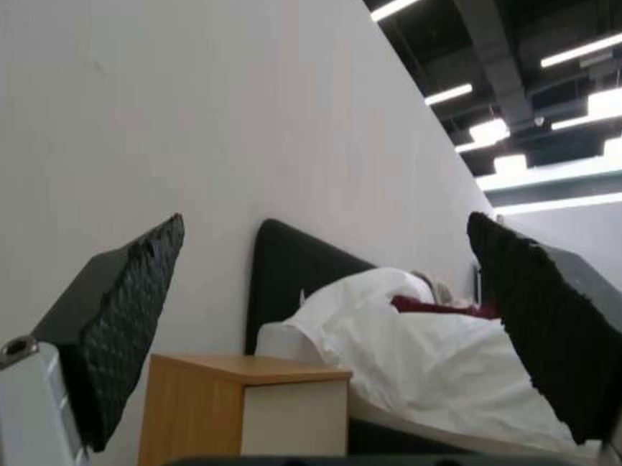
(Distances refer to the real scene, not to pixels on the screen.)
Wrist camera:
Measure the spot at <207, 253> to the spot at <483, 178>, straight line.
Answer:
5.98 m.
How far off is the spot at <207, 253> from whoever took this picture?
Answer:
1.19 m.
please estimate depth for the spot at <218, 118>
Answer:
1.25 m.
How far from the camera would you say the spot at <384, 179> is?
Answer:
2.23 m.
Can you tell how far the spot at <483, 178> is from the camera?
Answer:
6.11 m.
How far away does the spot at <314, 418> sit from the point where this was shot?
Answer:
0.79 m.
Depth estimate for the spot at <220, 72>, please.
Answer:
1.27 m.
